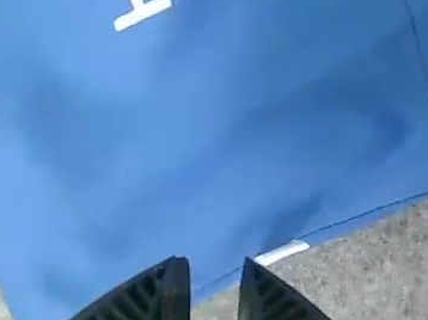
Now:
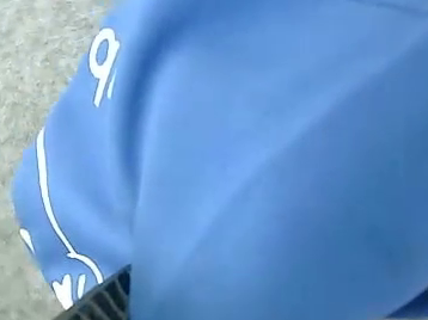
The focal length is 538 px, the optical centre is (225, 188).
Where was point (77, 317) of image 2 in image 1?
on the gripper
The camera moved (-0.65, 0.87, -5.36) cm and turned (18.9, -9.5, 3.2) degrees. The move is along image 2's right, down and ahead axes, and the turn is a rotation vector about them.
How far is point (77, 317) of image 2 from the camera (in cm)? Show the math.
Match in image 1: it moves with the camera, so can't triangulate
Depth by eye ≈ 10.5 cm
